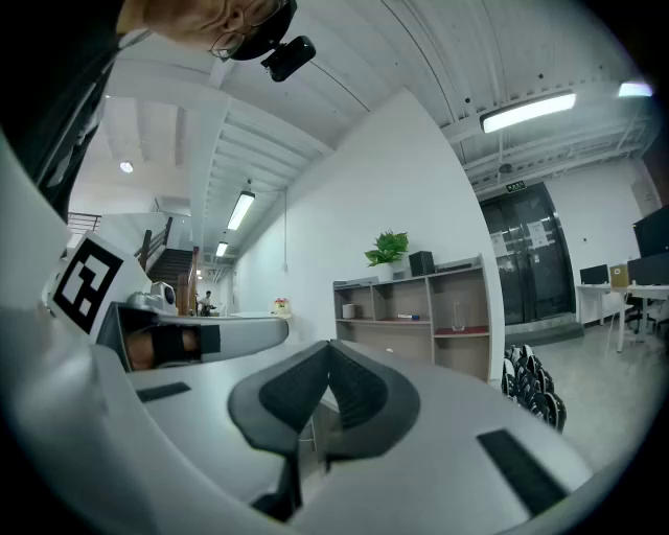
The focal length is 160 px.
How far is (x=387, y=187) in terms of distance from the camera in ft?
3.28

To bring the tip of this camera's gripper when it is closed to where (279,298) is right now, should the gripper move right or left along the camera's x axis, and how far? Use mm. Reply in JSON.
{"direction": "left", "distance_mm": 633}

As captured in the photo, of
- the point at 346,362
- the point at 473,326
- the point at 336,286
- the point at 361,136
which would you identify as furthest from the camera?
the point at 361,136

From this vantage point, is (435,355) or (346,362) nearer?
(346,362)

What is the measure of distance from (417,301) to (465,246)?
1.269ft

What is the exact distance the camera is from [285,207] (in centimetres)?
216.9

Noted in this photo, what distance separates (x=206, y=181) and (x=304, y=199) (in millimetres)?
1377

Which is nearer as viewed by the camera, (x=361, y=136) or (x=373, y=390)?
(x=373, y=390)

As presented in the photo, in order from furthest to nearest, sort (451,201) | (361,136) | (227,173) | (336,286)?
(227,173)
(361,136)
(336,286)
(451,201)

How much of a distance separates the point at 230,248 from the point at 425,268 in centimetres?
478.6

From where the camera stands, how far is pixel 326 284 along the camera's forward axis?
1.37 m

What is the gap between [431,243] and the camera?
2.541 ft

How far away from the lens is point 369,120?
1.15 metres

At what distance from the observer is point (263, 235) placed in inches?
106.74

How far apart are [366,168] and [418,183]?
0.48 m

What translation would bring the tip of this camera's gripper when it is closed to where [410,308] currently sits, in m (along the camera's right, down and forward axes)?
(0.452, 0.203, 0.722)

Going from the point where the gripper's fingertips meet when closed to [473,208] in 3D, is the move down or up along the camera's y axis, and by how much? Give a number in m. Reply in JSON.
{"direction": "up", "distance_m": 0.334}

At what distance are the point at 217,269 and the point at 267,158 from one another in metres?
3.62

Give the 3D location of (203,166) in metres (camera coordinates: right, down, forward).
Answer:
(-1.530, -1.155, 1.376)

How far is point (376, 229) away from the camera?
104.3cm

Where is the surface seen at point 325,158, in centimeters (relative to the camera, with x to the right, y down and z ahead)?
(-7.6, -119.3, 158.3)

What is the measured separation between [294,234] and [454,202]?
1.64 m

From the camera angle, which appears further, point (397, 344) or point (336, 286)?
point (336, 286)

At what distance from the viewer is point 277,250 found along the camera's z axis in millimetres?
2202

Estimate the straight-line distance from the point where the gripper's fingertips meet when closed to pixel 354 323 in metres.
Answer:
1.07

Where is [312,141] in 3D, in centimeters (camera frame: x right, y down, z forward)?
(-21.2, -127.5, 139.3)

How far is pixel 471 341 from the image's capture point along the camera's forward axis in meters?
0.57
